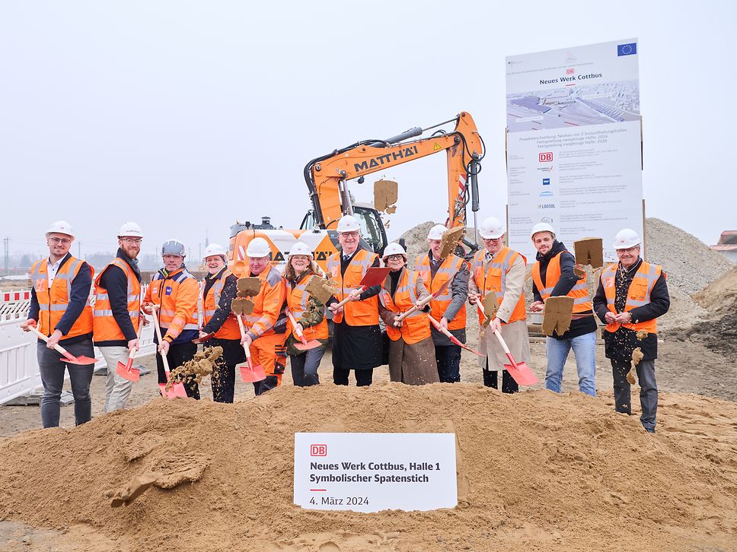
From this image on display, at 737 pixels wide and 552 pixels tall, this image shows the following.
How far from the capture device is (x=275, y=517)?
2900 millimetres

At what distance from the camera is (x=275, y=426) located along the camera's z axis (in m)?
3.37

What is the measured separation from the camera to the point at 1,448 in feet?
12.1

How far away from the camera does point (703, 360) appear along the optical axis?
8781 millimetres

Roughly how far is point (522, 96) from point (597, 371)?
495 centimetres

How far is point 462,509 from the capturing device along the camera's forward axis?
9.70 ft

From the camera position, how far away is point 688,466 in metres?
3.53

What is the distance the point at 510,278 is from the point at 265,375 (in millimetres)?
2355

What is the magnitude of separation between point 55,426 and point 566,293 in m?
4.53

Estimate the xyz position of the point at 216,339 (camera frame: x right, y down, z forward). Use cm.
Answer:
(-137, 58, 466)

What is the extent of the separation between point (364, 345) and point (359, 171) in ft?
18.1

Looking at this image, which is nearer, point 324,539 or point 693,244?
point 324,539

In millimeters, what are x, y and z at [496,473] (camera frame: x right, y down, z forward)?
(783, 1206, 3143)

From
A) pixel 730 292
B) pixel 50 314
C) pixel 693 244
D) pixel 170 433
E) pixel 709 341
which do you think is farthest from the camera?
pixel 693 244

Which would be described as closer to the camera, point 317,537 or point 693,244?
point 317,537

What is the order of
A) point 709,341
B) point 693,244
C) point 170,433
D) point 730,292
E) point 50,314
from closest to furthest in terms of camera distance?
point 170,433
point 50,314
point 709,341
point 730,292
point 693,244

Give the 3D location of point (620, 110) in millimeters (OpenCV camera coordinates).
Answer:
(4185, -2754, 8562)

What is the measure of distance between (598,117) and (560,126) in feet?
2.00

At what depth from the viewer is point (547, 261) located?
468 centimetres

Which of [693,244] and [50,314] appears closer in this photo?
[50,314]

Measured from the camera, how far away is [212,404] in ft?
11.6

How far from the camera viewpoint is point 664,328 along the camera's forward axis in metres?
10.8

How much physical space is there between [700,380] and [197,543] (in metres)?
7.72
